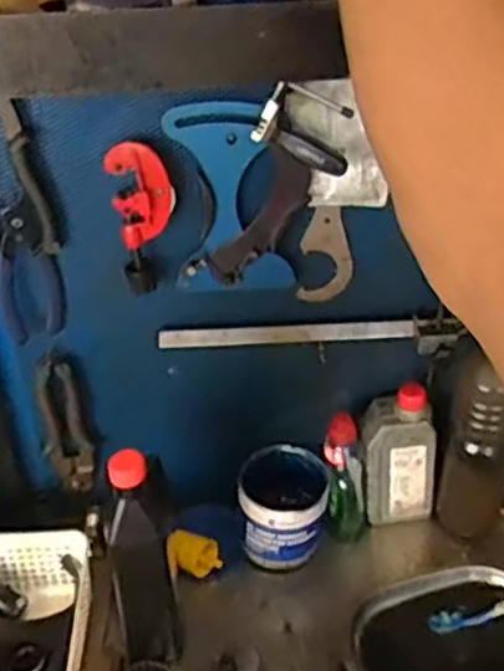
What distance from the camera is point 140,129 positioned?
0.70m

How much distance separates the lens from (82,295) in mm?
787

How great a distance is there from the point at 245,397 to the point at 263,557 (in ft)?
0.59

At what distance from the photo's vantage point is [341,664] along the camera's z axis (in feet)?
2.53

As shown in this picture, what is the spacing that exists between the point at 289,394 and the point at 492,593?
12.33 inches

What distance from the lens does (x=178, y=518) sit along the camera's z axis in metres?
0.91

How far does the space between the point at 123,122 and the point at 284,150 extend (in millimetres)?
151

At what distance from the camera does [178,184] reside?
0.72 meters

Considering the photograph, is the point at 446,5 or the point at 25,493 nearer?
the point at 446,5

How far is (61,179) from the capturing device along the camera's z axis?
28.65 inches

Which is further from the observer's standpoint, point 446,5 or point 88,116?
point 88,116

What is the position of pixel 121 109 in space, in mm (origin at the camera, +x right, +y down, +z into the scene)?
(-120, -208, 694)

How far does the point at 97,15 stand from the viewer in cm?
43.7

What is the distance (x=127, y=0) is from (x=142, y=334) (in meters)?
0.42

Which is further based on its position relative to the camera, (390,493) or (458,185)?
(390,493)

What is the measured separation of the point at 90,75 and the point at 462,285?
269 mm

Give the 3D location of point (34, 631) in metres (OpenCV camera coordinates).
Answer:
(-0.217, 0.296, 0.813)

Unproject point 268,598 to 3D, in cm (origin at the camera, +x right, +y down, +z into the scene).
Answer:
(1.9, 28.8, 86.7)

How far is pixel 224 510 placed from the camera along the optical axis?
908mm

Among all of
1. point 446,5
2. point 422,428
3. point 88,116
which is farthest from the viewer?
point 422,428

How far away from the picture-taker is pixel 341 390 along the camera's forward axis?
34.36 inches

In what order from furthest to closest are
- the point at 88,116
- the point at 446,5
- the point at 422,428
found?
1. the point at 422,428
2. the point at 88,116
3. the point at 446,5

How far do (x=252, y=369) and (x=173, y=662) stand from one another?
30.4 cm
